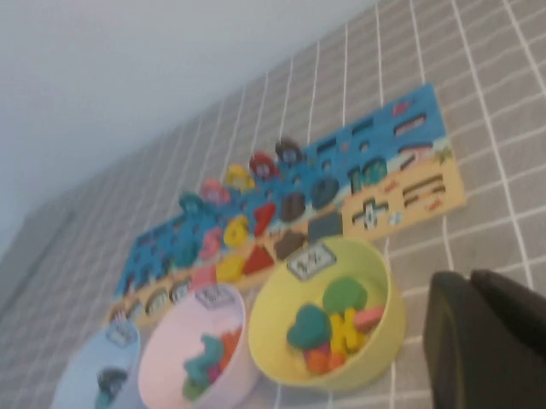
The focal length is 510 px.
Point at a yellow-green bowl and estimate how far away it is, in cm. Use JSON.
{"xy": [293, 285], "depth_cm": 42.0}
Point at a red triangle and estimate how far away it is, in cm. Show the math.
Pixel: (258, 260)
Opposite edges: (245, 265), (268, 253)
Size in the image = sqrt((268 - 245)^2 + (265 - 253)^2) = 26 px
Physical size: about 2.7 cm
Distance = focal length * physical size / size in the image = 510 * 2.7 / 26 = 53.0 cm
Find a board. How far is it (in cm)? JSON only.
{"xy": [381, 175], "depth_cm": 47.2}
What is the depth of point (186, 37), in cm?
79.5
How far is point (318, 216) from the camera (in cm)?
49.2
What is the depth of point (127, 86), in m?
0.88
